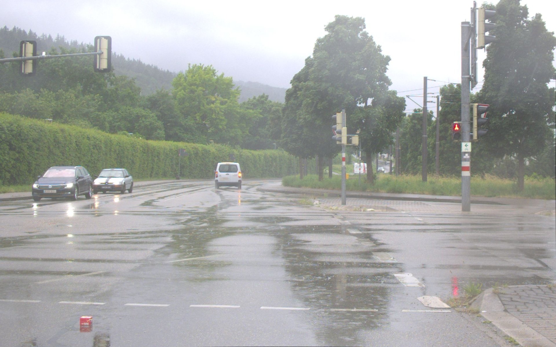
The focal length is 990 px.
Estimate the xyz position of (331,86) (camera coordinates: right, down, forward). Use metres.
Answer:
(2.92, -4.45, 52.85)

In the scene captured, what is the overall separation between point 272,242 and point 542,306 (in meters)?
8.96

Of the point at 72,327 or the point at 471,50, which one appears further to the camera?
the point at 471,50

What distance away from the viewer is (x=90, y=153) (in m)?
69.2

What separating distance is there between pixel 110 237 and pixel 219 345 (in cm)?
1147

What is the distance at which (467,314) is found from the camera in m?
9.81

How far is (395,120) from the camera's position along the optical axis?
52920mm

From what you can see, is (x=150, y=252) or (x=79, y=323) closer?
(x=79, y=323)

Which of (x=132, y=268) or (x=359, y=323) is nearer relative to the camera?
(x=359, y=323)

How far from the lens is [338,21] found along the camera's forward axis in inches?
2174

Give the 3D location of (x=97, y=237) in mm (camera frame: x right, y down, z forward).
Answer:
(-3377, 1270, 18735)

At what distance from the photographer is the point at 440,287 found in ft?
39.1

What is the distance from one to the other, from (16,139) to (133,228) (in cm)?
3293

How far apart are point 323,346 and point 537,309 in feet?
9.11

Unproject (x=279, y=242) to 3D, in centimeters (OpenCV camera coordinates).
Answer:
(6, 135, 1855)

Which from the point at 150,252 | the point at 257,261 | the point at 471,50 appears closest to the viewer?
the point at 257,261

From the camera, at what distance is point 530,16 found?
147ft

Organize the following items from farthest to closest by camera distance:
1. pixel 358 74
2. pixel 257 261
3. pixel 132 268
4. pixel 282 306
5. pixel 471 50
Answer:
pixel 358 74, pixel 471 50, pixel 257 261, pixel 132 268, pixel 282 306

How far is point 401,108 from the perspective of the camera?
175 feet

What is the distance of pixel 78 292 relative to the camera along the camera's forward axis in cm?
1134

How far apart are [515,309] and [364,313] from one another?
1491 millimetres

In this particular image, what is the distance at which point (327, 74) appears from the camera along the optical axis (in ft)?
175

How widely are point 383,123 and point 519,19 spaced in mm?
10084
